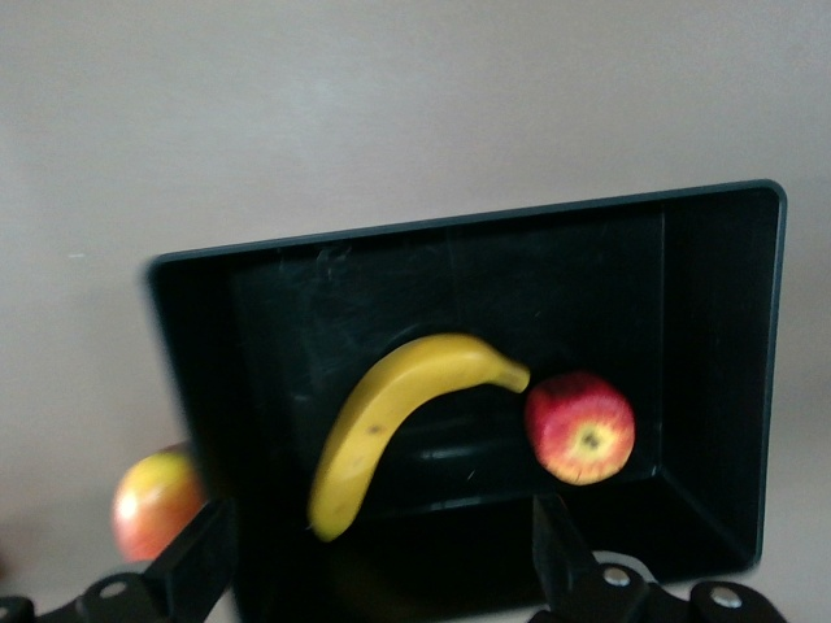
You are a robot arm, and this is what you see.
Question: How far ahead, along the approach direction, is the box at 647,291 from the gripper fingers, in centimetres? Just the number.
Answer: 21

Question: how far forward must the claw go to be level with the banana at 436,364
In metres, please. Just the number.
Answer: 0.16

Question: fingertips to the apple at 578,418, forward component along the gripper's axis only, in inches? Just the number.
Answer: 6

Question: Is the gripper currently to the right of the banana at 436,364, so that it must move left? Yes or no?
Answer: no

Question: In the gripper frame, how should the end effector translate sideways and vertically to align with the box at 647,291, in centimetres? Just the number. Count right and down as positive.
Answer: +17, -6

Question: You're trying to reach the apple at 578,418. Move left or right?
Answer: right

